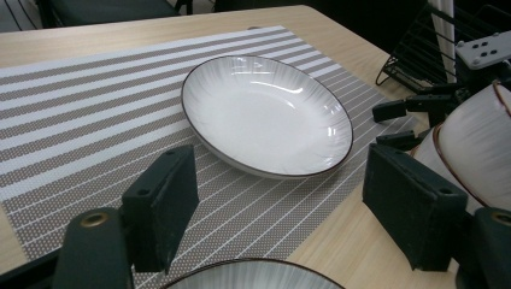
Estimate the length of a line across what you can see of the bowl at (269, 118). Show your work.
Actual size ≈ 17.5 cm
Edges: (182, 90), (351, 146)
Apparent size = √((351 - 182)² + (146 - 90)²) = 178 px
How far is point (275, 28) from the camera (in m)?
0.487
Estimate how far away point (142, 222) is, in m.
0.066
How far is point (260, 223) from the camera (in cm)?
21.3
